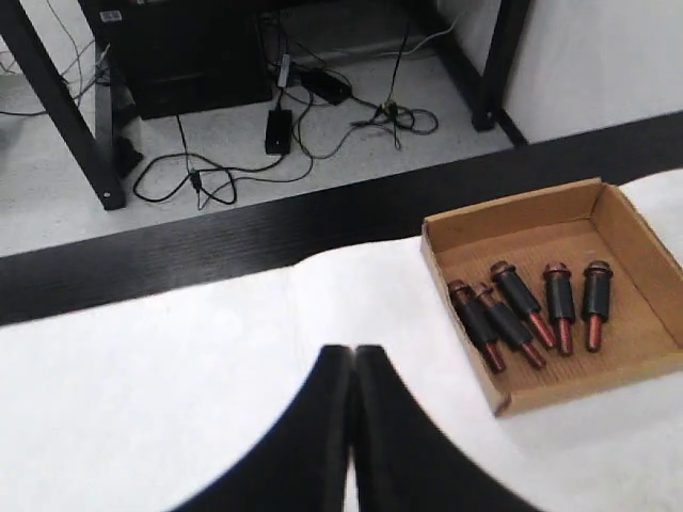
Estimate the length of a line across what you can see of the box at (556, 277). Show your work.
Real size ≈ 16.2 cm
Edge pixels: (534, 192), (587, 393)
Size in pixels = √((587 - 534)² + (393 - 192)²) = 208 px
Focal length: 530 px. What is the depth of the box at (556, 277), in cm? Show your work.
Depth = focal length × real size / size in pixels = 530 × 16.2 / 208 = 41.3 cm
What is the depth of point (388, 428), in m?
0.080
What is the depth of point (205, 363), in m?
0.377
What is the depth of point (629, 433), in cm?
34.0
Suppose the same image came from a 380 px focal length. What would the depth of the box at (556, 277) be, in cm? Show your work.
Depth = focal length × real size / size in pixels = 380 × 16.2 / 208 = 29.6 cm
